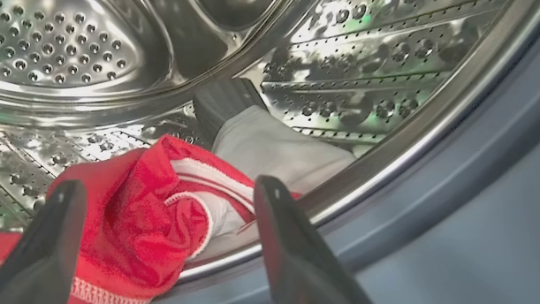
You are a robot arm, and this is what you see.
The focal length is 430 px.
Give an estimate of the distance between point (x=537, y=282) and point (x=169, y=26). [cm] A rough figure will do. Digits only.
33
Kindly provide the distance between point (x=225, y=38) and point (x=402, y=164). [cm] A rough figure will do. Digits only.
26
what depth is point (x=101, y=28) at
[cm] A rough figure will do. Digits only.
36
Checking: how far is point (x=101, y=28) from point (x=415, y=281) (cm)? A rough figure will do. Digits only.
32
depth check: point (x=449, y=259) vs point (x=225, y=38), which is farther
point (x=225, y=38)
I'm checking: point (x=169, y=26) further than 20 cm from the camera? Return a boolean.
true
